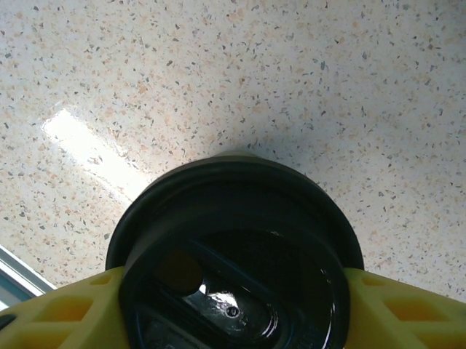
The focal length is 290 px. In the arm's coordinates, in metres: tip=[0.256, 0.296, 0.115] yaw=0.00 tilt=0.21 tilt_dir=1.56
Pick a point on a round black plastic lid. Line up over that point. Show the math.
Round black plastic lid: pixel (233, 218)
Going straight down, the gripper lands at: (238, 283)
Offset right in the picture ~ -0.001 m
Offset up in the picture ~ 0.028 m
Picture right, in the arm's axes = (cos(yaw), sin(yaw)) = (cos(0.00), sin(0.00)) = (1.000, 0.000)
Picture up, in the arm's axes = (-sin(yaw), cos(yaw)) = (0.000, 1.000)
Move = offset right * picture right + offset up * picture up = -0.001 * (1.000, 0.000) + 0.028 * (0.000, 1.000) = (-0.001, 0.028) m
Goal = tip + move = (0.256, 0.296) + (-0.001, 0.028) = (0.255, 0.324) m
Distance to move = sqrt((-0.001)**2 + 0.028**2) = 0.028 m
Lined up before the move (within 0.02 m)? 0.028 >= 0.02, so no
